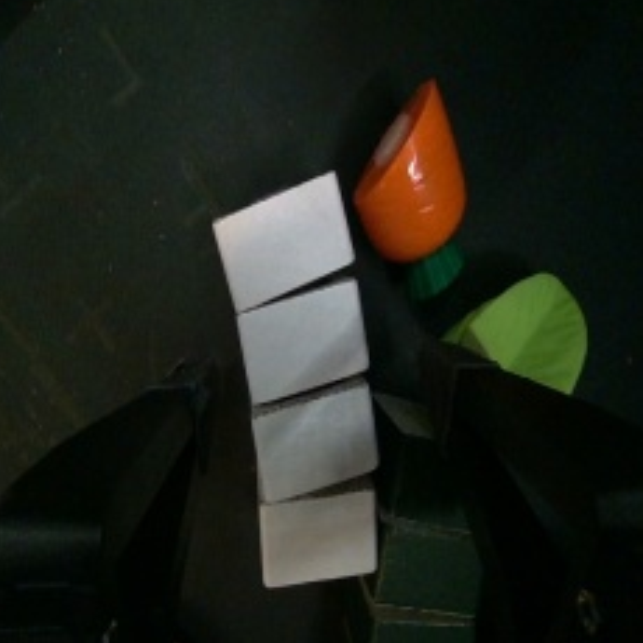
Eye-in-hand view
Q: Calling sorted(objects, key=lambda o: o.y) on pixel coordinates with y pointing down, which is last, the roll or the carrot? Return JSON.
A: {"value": "the roll"}
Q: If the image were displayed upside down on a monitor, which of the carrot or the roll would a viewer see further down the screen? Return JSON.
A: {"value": "the carrot"}
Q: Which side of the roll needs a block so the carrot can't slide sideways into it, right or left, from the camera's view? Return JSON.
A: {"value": "right"}
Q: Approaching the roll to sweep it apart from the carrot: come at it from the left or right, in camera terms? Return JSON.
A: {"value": "right"}
